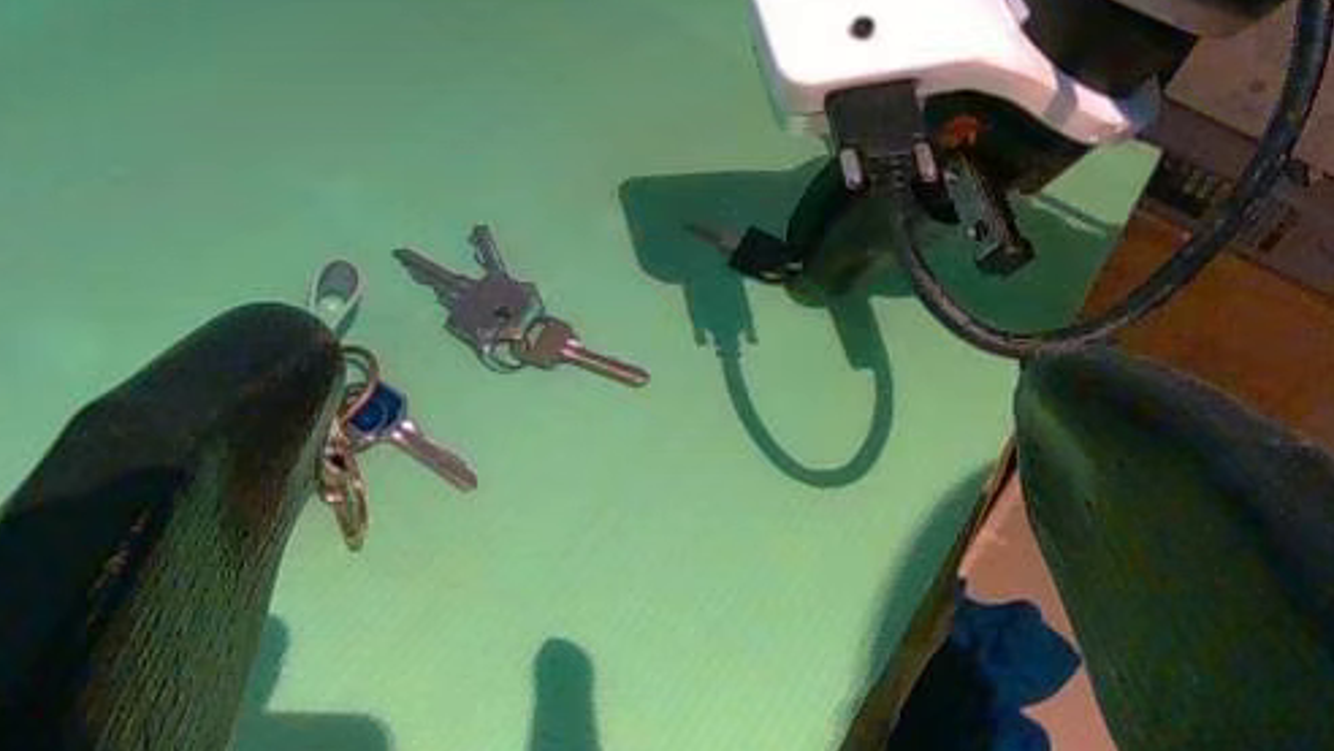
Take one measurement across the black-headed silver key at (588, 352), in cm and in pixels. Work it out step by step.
Real span: about 3.5 cm
Edge pixels: (522, 336), (632, 363)
Span in the image = sqrt((632 - 522)^2 + (363 - 336)^2) = 113 px
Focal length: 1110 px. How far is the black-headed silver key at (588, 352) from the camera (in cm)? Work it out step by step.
Distance from the camera = focal length * real span / span in the image = 1110 * 3.5 / 113 = 34.4 cm
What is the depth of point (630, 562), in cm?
29.7
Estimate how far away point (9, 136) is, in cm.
35.8
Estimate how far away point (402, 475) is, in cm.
30.0
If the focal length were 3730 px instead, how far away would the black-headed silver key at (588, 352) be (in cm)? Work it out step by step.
Distance from the camera = focal length * real span / span in the image = 3730 * 3.5 / 113 = 115.5 cm
